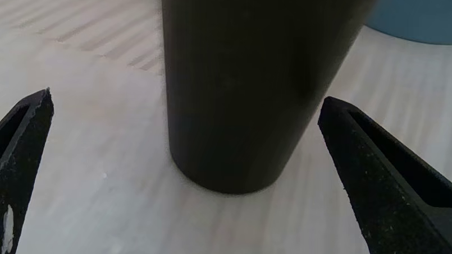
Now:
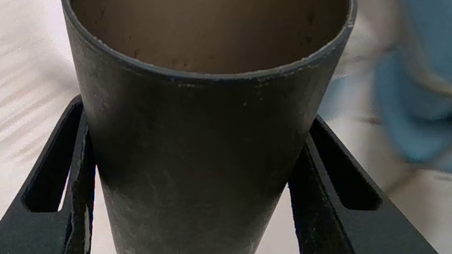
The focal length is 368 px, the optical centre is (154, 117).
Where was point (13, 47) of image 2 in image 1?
out of view
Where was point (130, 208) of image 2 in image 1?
on the gripper
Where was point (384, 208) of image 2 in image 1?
on the gripper
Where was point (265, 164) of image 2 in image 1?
on the gripper
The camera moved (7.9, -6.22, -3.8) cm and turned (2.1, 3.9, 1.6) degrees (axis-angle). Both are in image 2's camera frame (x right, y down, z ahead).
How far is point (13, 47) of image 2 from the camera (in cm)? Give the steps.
Same point in image 1: out of view, so can't triangulate
Depth by eye: about 44.1 cm
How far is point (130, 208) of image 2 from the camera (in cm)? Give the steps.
Same point in image 1: it moves with the camera, so can't triangulate
Depth by eye: about 11.2 cm
